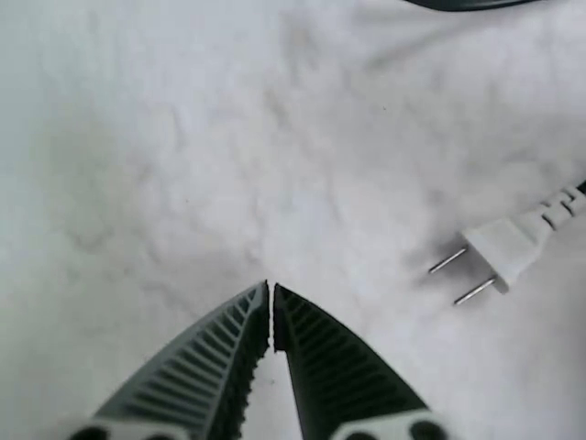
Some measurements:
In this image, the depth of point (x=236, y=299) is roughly 0.116 m.
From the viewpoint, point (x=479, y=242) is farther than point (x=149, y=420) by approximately 0.049 m.
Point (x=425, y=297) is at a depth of 0.136 m.
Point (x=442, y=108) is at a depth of 0.130 m.
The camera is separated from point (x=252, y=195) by 0.142 m.
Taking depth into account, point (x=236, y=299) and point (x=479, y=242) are 0.075 m apart.
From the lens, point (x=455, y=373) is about 0.137 m away.
